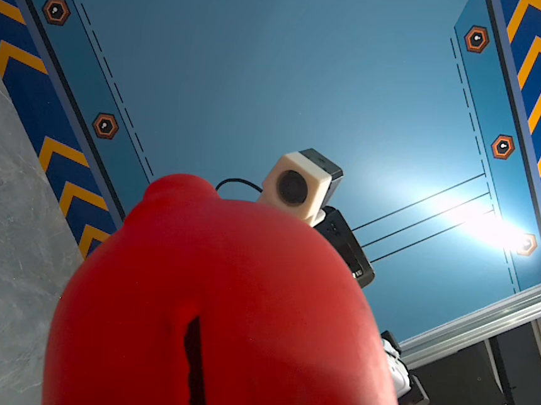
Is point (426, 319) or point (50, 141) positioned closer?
point (50, 141)

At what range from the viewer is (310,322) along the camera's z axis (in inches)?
3.69

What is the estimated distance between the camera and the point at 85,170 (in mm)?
735

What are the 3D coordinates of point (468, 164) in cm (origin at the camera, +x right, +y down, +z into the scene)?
(37.7, -7.1, 87.4)

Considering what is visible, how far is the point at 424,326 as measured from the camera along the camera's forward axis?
942mm

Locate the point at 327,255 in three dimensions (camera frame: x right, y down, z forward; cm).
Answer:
(1.4, 1.2, 10.9)

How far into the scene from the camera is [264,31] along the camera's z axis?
0.746 meters

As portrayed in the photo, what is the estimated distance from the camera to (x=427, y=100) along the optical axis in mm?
830

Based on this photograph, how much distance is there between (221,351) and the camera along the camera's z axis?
8.6 cm

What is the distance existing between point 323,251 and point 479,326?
961mm

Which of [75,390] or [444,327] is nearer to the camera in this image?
[75,390]

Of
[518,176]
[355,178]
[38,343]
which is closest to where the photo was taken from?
[38,343]

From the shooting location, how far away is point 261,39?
2.457 feet

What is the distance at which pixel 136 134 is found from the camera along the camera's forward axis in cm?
74.3

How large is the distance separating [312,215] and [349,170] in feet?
1.903

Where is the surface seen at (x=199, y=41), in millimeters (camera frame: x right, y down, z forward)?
(-130, -267, 731)

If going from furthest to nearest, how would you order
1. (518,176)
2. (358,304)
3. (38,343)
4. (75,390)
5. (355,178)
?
(518,176)
(355,178)
(38,343)
(358,304)
(75,390)

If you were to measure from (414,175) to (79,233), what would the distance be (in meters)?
0.649

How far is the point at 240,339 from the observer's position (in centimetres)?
8.7

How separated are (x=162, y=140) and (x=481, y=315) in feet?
2.425

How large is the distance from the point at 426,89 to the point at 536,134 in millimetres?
246

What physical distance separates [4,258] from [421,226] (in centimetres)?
74.0

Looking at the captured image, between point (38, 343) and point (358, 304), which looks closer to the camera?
point (358, 304)
